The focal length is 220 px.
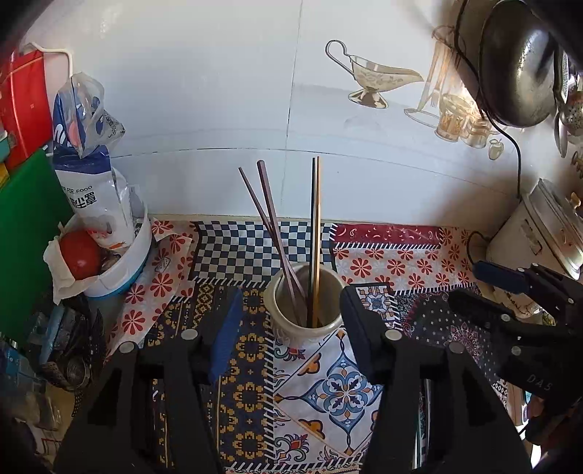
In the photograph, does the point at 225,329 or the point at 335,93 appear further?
the point at 335,93

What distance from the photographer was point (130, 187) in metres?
0.278

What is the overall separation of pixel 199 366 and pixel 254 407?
0.230 m

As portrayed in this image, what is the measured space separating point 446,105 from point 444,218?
24.6 centimetres

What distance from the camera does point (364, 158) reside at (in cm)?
30.0

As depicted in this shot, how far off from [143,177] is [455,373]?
416mm

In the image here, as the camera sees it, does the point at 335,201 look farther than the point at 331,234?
No

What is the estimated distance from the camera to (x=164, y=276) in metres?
0.299

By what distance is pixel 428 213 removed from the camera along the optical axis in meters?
0.384

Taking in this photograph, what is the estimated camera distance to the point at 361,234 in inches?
15.71

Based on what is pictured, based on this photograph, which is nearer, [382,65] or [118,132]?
[118,132]

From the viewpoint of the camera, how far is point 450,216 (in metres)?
0.390

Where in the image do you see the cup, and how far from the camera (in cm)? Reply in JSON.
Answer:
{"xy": [304, 306], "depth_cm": 26.9}

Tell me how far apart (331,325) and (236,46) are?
324 mm

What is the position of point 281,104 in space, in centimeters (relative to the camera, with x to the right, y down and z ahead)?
(-1.3, -15.9, 24.1)

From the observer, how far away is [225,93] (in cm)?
22.5

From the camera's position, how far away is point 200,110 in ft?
0.777

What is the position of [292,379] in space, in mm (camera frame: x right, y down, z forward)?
(0, 189, 249)
